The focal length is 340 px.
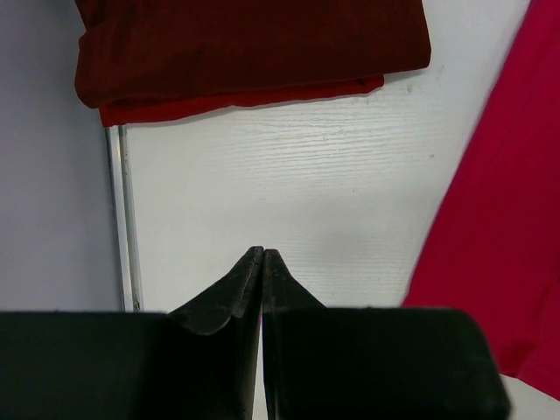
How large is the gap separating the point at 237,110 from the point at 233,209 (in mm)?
96

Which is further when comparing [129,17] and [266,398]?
[129,17]

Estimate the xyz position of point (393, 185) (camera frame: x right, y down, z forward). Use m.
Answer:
(0.107, -0.027, 0.313)

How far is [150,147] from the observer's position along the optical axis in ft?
1.137

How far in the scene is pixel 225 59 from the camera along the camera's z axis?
0.867ft

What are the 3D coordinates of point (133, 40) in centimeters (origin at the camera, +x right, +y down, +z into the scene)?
(-11.4, -13.9, 27.0)

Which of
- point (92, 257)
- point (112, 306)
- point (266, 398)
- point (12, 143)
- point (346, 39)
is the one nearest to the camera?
point (266, 398)

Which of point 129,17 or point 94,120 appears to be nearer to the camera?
point 129,17

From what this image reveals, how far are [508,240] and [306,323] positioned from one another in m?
0.331

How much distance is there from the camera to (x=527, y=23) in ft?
0.907

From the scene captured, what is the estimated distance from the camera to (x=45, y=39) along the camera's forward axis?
31.2 cm

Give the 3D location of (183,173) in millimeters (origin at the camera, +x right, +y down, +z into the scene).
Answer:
(-94, -42, 344)

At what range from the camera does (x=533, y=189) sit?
11.36 inches

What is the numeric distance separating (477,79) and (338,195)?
0.155m

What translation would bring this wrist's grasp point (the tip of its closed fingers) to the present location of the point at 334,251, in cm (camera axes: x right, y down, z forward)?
(6.1, 1.8, 17.9)

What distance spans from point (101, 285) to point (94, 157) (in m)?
0.143

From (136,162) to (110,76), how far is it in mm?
100

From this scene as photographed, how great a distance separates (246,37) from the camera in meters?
0.259

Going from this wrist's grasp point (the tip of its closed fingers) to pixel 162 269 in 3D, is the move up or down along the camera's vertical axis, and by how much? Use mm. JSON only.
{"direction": "down", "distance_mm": 40}

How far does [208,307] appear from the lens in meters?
0.082

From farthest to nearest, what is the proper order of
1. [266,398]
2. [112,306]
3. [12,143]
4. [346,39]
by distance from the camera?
[112,306] > [12,143] > [346,39] > [266,398]

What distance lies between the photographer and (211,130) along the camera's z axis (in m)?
0.334

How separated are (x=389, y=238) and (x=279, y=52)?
189 mm

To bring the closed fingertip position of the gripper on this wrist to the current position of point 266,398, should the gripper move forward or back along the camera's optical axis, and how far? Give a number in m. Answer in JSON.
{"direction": "back", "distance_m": 0.080}

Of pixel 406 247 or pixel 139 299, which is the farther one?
pixel 139 299

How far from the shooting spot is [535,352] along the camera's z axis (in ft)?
0.985

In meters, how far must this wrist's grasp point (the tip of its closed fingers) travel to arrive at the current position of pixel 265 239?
0.189
